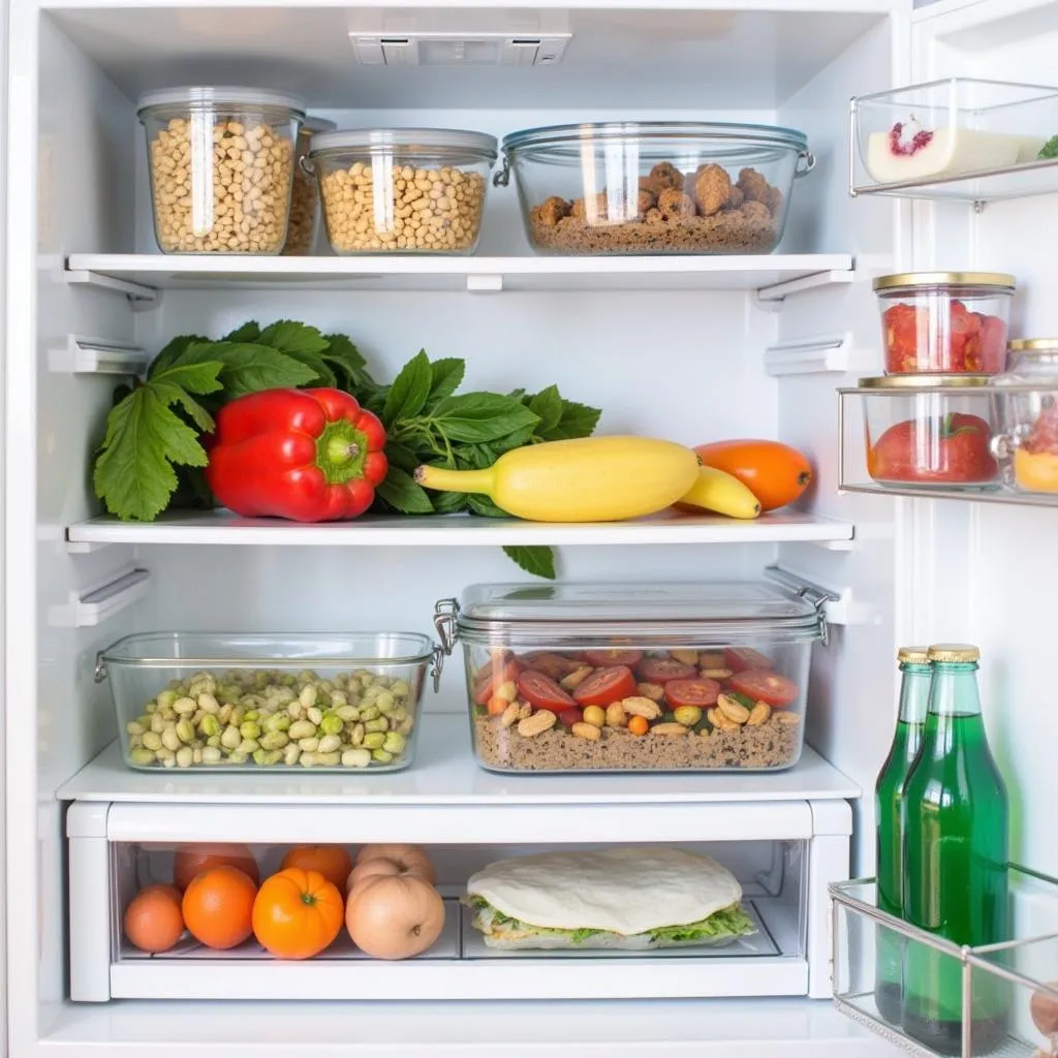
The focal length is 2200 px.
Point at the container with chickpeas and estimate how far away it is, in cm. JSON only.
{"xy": [403, 188], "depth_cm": 141.9}
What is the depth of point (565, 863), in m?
1.473
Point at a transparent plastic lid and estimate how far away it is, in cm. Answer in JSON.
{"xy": [633, 613], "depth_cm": 144.5}
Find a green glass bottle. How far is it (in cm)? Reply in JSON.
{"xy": [893, 825], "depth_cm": 130.4}
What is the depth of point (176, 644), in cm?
148.3
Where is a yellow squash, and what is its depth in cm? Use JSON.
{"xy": [578, 479], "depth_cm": 141.5}
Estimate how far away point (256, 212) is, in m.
1.413
